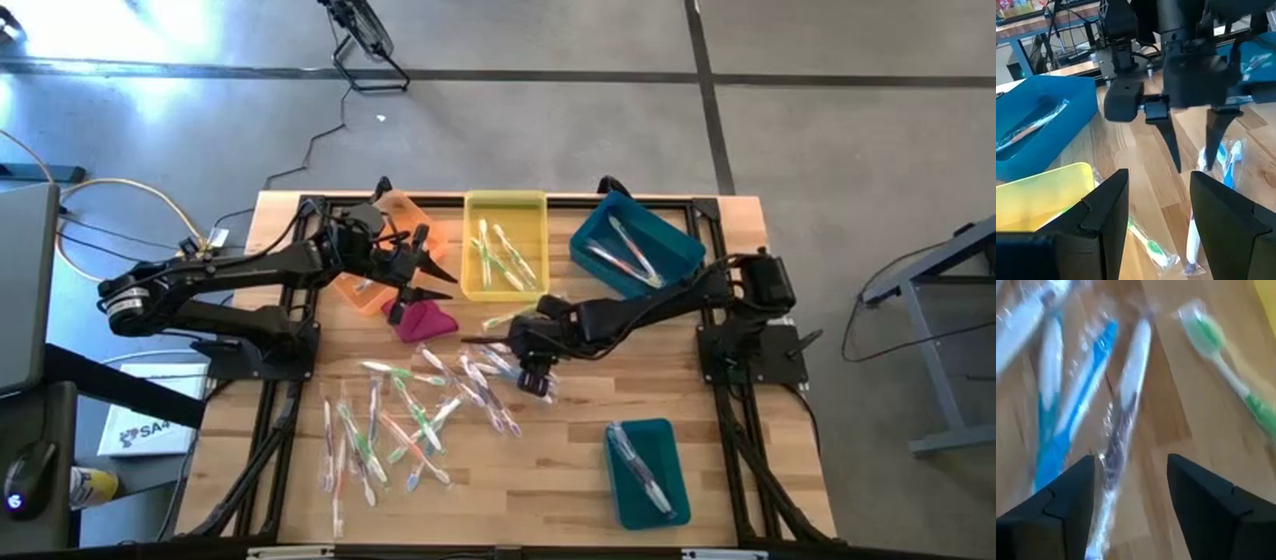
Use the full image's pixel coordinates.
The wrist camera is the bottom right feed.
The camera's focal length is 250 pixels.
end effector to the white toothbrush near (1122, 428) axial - 2.0 inches.
